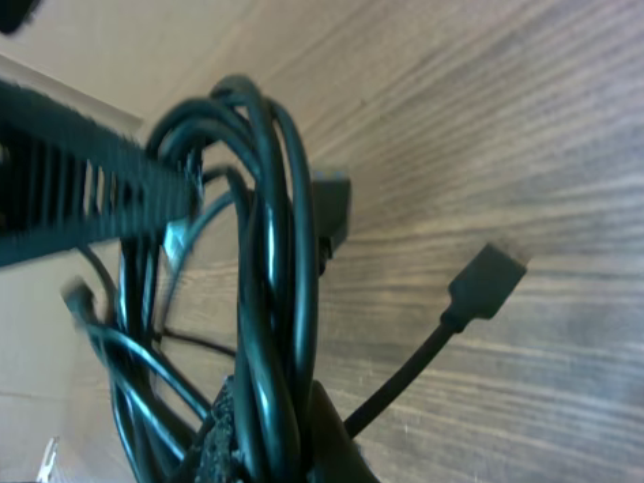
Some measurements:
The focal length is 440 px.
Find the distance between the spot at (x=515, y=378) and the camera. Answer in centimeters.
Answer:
about 20.4 cm
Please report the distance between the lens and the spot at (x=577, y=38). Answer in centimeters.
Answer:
about 22.6 cm
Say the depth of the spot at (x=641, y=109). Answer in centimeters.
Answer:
about 19.6 cm
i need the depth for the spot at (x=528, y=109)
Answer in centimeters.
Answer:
about 23.6 cm
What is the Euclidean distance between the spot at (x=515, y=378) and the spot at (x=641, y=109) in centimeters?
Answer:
about 12.7 cm
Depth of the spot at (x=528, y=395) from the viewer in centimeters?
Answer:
about 19.9 cm
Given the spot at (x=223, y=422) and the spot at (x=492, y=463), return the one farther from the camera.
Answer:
the spot at (x=492, y=463)
